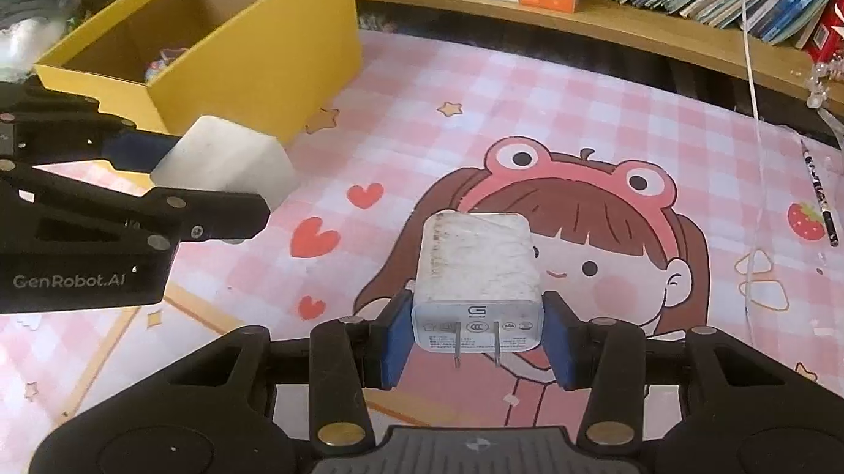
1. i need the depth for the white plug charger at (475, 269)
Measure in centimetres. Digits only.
14.4
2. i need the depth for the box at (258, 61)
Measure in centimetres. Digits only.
28.4
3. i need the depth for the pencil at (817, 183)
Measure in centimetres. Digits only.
31.2
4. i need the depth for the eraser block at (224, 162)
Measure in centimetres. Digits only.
16.3
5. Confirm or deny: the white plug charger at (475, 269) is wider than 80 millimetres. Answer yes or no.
no
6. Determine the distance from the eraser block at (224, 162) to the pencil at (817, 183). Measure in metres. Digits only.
0.423
